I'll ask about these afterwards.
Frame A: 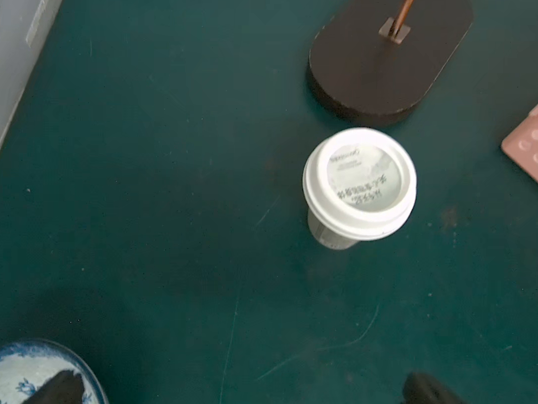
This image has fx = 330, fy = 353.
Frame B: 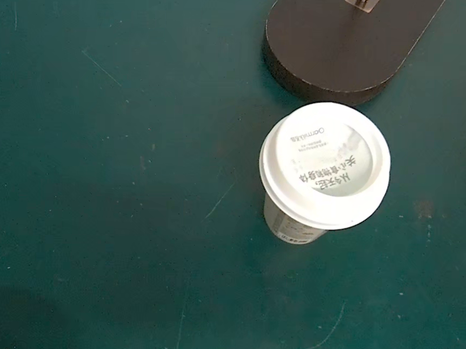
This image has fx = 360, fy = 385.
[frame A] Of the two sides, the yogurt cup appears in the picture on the right.
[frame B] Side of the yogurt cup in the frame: right.
